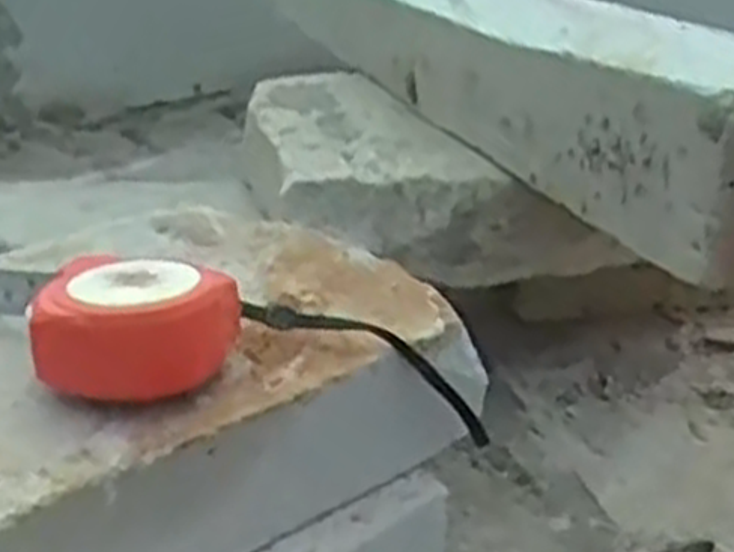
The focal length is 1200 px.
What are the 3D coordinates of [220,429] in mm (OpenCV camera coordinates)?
(-60, 63, 497)

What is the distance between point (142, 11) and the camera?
1224mm

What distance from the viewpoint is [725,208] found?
562 mm

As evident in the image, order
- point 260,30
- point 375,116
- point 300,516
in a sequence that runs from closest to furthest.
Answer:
point 300,516 → point 375,116 → point 260,30

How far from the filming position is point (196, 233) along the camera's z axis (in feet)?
2.17

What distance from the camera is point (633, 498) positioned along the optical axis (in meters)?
0.69

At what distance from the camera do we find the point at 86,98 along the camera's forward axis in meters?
1.21

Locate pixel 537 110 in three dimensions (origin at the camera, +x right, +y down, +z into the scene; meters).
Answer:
(0.098, -0.095, 0.686)

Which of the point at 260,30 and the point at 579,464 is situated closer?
the point at 579,464

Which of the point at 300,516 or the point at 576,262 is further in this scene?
the point at 576,262

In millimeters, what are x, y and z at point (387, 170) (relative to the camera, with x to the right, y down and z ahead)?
(13, -65, 741)

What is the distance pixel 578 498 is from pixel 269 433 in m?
0.24

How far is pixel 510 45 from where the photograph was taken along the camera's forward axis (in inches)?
27.93

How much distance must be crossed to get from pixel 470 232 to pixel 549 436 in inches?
5.42

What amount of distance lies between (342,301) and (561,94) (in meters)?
0.18

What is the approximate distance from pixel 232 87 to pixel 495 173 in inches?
23.07

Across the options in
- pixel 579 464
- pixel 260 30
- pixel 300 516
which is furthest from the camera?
pixel 260 30

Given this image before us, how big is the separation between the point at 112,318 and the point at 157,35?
31.78 inches

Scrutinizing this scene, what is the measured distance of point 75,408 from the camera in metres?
0.50

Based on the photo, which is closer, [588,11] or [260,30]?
[588,11]

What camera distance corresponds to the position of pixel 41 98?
1185 millimetres

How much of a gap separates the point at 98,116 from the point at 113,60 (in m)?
0.07

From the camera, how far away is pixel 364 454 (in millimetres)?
567
